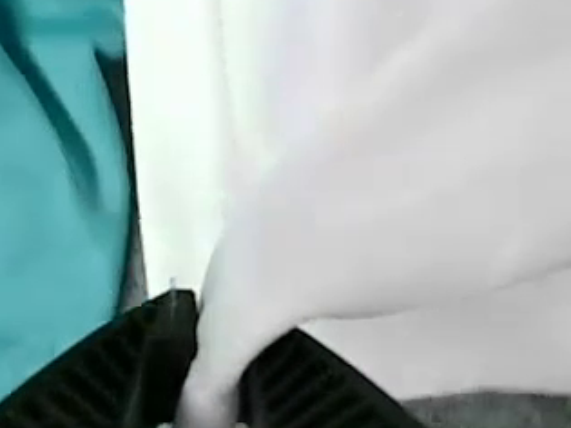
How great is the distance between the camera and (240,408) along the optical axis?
0.401 feet

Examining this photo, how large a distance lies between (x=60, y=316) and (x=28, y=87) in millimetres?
54

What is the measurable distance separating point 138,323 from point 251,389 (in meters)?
0.02

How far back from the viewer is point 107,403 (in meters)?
0.10

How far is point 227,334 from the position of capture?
0.395ft

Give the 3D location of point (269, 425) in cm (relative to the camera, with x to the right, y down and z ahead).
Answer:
(-0.2, 2.6, 10.3)

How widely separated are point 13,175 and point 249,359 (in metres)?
0.08

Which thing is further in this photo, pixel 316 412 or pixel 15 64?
pixel 15 64

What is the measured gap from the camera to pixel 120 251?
0.590 ft

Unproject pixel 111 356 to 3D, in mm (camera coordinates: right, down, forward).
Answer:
(-24, 19, 112)

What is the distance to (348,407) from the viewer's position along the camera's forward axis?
105 mm

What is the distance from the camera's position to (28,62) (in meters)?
0.16

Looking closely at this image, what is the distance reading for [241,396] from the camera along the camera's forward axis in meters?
0.12

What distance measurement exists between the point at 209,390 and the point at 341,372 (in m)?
0.02

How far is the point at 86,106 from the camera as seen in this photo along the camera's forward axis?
168 mm

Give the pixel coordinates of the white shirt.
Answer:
(475, 118)
